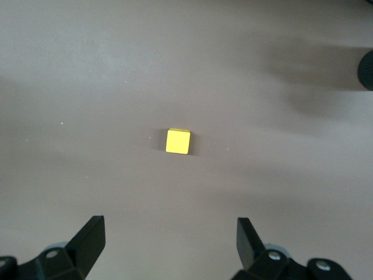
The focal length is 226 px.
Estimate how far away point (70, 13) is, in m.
0.514
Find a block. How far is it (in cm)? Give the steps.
Location: (178, 141)
Endpoints: (165, 140), (190, 142)
Span in pixels = sqrt((190 - 165)^2 + (142 - 140)^2) = 25 px
Physical span: about 5.5 cm
Depth = focal length * physical span / span in pixels = 226 * 5.5 / 25 = 49.7 cm
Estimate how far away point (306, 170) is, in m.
0.559
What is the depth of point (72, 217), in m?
0.598
